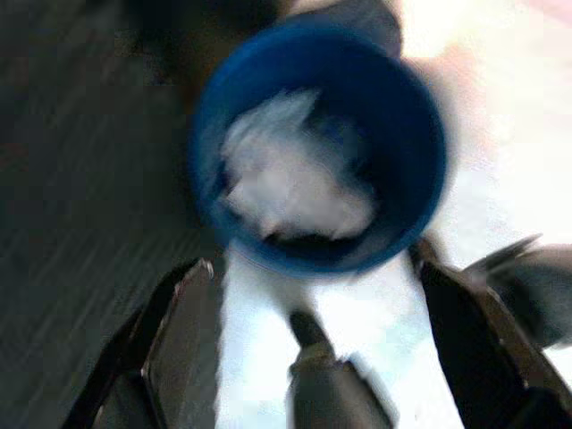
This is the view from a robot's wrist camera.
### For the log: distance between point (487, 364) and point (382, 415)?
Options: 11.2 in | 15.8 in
11.2 in

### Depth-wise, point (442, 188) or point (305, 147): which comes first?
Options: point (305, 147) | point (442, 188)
point (442, 188)

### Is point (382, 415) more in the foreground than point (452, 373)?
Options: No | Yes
No

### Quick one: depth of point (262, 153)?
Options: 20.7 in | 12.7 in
20.7 in

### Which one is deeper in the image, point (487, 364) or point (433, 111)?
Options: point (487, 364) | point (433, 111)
point (433, 111)

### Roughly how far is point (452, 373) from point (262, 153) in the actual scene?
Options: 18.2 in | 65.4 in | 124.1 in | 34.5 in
18.2 in

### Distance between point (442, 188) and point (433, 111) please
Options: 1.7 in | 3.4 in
3.4 in

